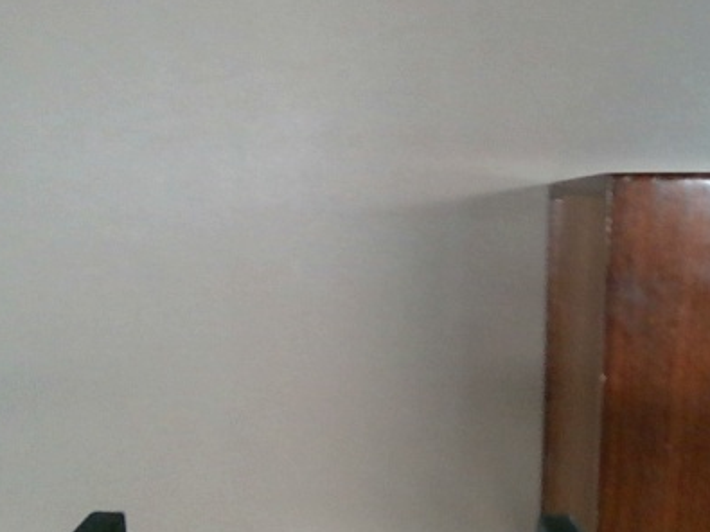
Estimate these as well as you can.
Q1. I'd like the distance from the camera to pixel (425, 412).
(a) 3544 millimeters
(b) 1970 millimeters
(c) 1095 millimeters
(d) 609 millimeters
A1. d

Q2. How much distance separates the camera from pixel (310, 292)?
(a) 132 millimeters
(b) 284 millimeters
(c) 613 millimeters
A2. c

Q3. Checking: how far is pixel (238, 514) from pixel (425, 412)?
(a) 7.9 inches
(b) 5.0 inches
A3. a

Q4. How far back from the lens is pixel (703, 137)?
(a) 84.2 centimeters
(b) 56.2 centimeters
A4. b

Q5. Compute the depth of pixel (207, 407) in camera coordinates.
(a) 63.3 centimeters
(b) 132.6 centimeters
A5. a

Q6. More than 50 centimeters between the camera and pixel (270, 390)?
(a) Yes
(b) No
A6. a

